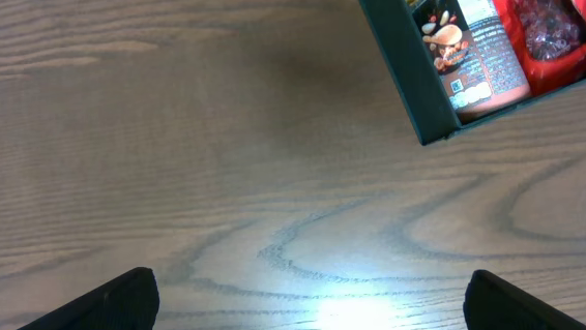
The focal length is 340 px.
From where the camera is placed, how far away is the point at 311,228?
305mm

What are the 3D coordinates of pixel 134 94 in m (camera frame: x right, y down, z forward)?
(-0.153, -0.068, 0.329)

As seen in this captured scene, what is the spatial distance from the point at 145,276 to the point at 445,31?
24.1 centimetres

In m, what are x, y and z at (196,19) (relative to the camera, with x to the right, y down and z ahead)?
(-0.093, -0.141, 0.328)

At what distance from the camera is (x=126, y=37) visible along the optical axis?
334 millimetres

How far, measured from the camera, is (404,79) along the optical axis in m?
0.28

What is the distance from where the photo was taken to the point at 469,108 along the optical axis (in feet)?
0.76

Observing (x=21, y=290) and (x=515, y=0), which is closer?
(x=515, y=0)

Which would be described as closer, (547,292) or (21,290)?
(547,292)

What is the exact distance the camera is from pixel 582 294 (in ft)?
0.91

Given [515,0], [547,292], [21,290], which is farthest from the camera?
[21,290]

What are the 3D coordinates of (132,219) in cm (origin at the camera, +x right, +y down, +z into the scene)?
(-15.2, 5.2, 32.2)

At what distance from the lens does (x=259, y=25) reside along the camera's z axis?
322 mm

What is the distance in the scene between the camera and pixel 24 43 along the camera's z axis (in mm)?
344

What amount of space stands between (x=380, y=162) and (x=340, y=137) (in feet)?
0.14

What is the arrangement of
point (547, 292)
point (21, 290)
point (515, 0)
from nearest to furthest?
point (515, 0) → point (547, 292) → point (21, 290)

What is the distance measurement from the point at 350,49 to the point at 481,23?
0.374 ft

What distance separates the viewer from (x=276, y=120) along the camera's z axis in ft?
1.03

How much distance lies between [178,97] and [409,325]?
0.30m

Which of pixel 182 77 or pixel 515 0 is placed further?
pixel 182 77

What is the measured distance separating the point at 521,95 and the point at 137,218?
1.104 ft

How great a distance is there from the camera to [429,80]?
0.778ft

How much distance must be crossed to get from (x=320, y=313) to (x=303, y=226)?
0.08 meters
